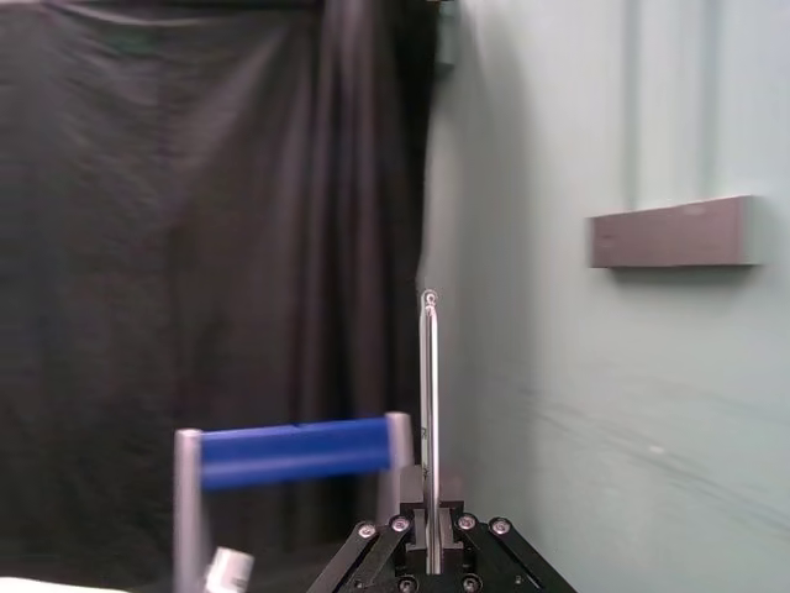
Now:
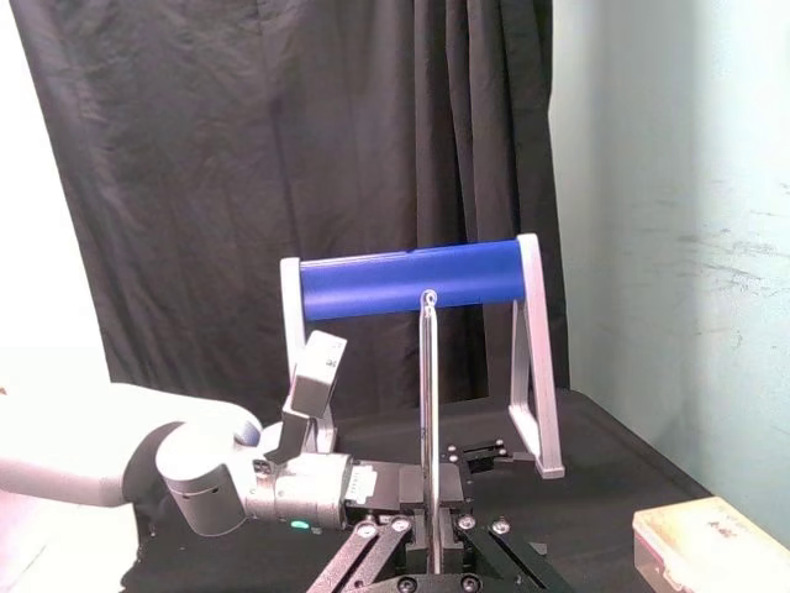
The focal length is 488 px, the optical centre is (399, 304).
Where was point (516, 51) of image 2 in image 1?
[396, 235]
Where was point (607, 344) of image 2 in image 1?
[463, 470]
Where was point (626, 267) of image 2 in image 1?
[478, 407]
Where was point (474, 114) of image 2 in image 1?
[359, 280]
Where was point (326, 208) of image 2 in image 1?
[214, 333]
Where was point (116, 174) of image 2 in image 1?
out of view
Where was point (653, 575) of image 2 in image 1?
out of view
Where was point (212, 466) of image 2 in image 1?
out of view
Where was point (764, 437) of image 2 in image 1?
[576, 567]
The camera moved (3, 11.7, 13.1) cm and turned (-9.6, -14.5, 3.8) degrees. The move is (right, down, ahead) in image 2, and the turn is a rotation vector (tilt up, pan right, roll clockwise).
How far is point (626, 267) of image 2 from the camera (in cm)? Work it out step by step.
Same point in image 1: (478, 407)
Lens distortion: small
With the camera's turn undone = (478, 407) rotated by (9.6, 14.5, -3.8) degrees = (615, 318)
Disparity in y = 318 − 267 = 51 px
Pixels from centre = 318 − 304 = 14 px
Depth = (focal length × move down − pixels from centre × move ahead) ÷ disparity = (488 × 11.7 − 14 × 13.1) ÷ 51 = (5709.6 − 183.4) ÷ 51 = 5526.2 ÷ 51 = 108.4 cm
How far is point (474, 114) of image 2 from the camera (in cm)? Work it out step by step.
Same point in image 1: (359, 280)
Lens distortion: small
With the camera's turn undone = (359, 280) rotated by (9.6, 14.5, -3.8) degrees = (480, 194)
Disparity in y = 194 − 114 = 80 px
Pixels from centre = 194 − 304 = -110 px
Depth = (focal length × move down − pixels from centre × move ahead) ÷ disparity = (488 × 11.7 − (-110) × 13.1) ÷ 80 = (5709.6 − (-1441)) ÷ 80 = 7150.6 ÷ 80 = 89.4 cm
